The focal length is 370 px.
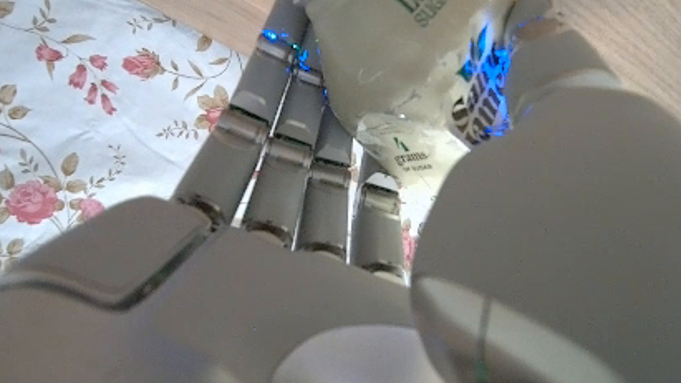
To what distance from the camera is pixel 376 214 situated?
0.414ft

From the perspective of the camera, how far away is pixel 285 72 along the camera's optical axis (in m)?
0.118

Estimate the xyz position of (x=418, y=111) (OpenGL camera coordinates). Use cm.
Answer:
(2.2, 2.1, -10.5)

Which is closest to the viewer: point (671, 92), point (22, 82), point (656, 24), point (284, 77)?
point (284, 77)

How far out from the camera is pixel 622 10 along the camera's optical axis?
183 mm

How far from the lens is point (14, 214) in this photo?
0.419 metres

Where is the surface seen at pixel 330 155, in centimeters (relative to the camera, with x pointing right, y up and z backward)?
(-0.3, 1.1, -12.0)

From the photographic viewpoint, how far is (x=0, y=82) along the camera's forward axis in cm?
39.6

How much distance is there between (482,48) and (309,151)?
0.187ft

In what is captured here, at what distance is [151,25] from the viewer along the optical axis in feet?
1.450

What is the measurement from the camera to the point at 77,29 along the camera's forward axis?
0.414 metres

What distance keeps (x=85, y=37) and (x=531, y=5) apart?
49.4 centimetres

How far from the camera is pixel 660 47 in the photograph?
7.83 inches

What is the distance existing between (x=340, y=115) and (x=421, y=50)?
0.103 feet

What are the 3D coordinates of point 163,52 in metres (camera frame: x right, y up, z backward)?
(-0.226, 0.164, -0.450)

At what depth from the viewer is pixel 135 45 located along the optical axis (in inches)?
17.26

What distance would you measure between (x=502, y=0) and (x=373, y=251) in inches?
3.04

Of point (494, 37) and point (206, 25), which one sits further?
point (206, 25)

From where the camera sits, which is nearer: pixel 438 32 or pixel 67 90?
pixel 438 32

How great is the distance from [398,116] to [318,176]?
1.23 inches

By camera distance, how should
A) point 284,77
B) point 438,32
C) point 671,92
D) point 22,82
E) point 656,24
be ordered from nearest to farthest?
point 438,32 → point 284,77 → point 656,24 → point 671,92 → point 22,82

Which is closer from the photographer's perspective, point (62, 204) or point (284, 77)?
point (284, 77)
